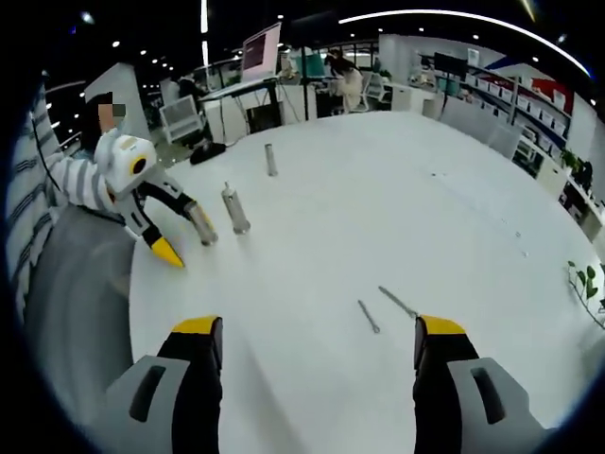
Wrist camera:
From where the picture was taken, the cotter pins @ (369, 317) is about 17 cm away.
Point (217, 320) is at a depth of 9 cm.
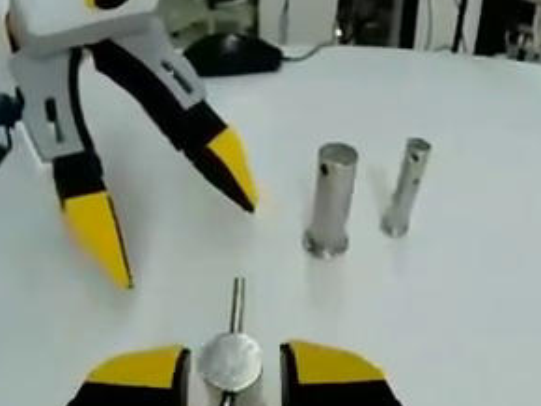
From where the picture was taken, point (222, 364) is about 11 cm away.
Point (452, 110) is at a depth of 35 cm.
